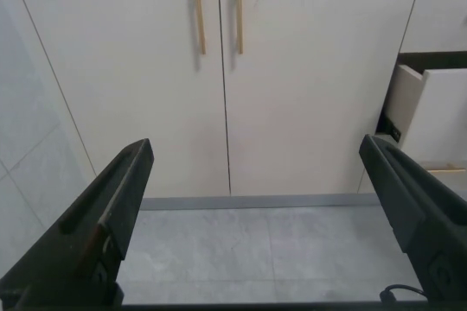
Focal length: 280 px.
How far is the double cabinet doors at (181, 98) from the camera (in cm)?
71.1
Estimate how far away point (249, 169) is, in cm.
85.8
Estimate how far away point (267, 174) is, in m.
0.87
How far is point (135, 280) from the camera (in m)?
0.83
